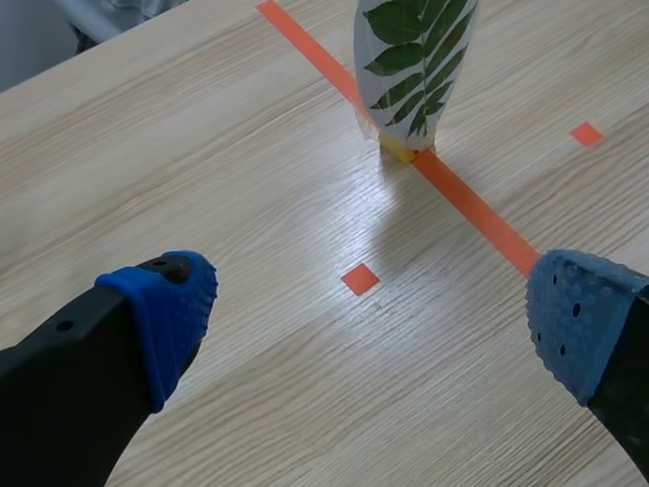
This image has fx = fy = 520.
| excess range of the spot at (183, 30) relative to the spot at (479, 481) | 24.8 cm |
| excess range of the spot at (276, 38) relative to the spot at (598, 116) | 10.0 cm |
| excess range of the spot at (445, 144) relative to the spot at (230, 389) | 8.2 cm |
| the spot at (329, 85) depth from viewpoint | 46.7 cm |
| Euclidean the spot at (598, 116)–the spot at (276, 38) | 30.4 cm |
